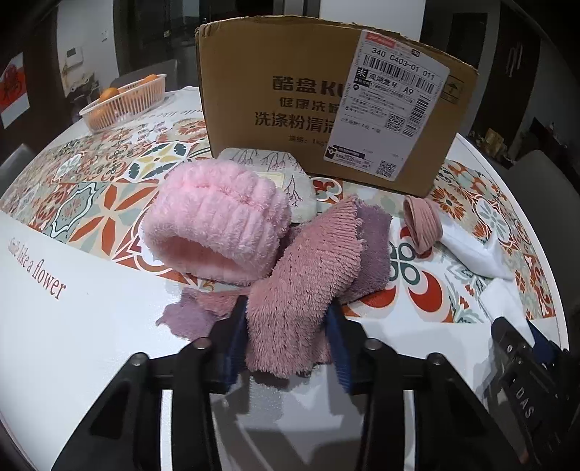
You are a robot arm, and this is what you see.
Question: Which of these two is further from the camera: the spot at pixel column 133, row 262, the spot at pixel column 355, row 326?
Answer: the spot at pixel column 133, row 262

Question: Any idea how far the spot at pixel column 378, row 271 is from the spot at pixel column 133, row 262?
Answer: 7.0 inches

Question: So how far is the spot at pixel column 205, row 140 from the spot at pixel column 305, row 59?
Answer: 7.4 inches

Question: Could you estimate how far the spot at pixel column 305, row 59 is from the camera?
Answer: 4.8 inches

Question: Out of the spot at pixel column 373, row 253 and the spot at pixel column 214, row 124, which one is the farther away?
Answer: the spot at pixel column 214, row 124

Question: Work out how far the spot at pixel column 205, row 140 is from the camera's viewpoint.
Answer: 10.3 inches

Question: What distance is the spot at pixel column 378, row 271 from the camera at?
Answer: 5.2 inches

